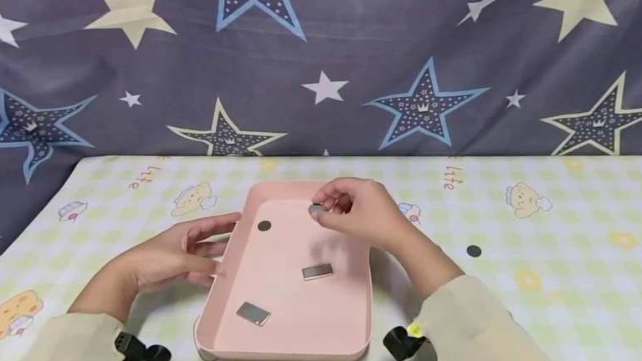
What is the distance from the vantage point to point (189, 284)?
54.6cm

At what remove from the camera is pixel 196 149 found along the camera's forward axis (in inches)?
29.08

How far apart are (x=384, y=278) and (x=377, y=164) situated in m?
0.239

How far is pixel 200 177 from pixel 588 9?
2.086 ft

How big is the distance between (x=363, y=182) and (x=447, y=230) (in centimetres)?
18.8

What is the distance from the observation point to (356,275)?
525 mm

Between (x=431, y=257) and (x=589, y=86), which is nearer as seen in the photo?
(x=431, y=257)

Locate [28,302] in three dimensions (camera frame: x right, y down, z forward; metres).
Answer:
(-0.359, 0.165, 0.559)

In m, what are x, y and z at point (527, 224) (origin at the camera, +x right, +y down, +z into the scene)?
(0.296, 0.071, 0.568)

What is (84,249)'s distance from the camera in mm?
616

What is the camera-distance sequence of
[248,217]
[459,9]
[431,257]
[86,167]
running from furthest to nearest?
[86,167] > [248,217] > [459,9] > [431,257]

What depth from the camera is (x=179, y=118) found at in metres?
0.687

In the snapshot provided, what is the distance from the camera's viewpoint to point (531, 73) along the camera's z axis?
551 millimetres

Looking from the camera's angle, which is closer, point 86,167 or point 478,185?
point 478,185

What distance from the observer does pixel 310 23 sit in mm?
488

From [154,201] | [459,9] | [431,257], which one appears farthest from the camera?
[154,201]

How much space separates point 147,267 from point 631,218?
2.081 feet

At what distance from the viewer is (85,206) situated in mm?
685

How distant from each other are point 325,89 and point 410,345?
36.8cm

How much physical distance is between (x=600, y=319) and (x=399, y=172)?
344 millimetres

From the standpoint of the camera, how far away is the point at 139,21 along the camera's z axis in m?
0.572

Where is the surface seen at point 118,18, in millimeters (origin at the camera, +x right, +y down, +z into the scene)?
(-271, -242, 553)

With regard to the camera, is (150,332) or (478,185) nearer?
(150,332)
